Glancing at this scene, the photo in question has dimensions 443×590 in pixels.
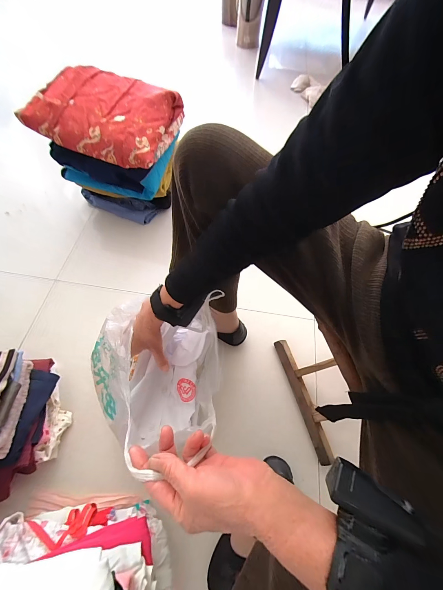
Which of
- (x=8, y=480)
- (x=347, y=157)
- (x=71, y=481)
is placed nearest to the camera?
(x=347, y=157)

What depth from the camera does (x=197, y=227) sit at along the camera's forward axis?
0.381m

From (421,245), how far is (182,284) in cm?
29.0

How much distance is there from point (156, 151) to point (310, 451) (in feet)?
2.800

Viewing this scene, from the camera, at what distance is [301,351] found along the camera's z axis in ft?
2.173

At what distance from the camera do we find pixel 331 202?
0.697 ft

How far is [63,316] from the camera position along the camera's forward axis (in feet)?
2.247

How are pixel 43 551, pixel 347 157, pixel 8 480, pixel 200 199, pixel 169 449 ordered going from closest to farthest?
pixel 347 157 < pixel 169 449 < pixel 200 199 < pixel 43 551 < pixel 8 480

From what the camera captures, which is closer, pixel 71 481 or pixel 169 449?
pixel 169 449

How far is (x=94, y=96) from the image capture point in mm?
664

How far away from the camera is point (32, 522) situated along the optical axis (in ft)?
1.317

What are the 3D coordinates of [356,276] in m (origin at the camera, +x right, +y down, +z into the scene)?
(0.181, -0.025, 0.321)

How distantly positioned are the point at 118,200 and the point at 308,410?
0.868 m

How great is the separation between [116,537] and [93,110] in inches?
36.38

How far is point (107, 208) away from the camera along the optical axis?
864 mm

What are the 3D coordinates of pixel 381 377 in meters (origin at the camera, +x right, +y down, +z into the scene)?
(0.182, 0.094, 0.273)

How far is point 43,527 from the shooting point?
0.396 meters

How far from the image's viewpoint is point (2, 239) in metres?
0.822

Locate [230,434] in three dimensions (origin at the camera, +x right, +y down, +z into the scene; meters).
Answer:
(0.021, 0.326, 0.560)

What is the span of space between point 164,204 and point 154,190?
90 mm

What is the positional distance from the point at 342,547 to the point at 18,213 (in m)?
1.165

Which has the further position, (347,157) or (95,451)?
(95,451)

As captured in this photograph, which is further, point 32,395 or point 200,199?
point 32,395
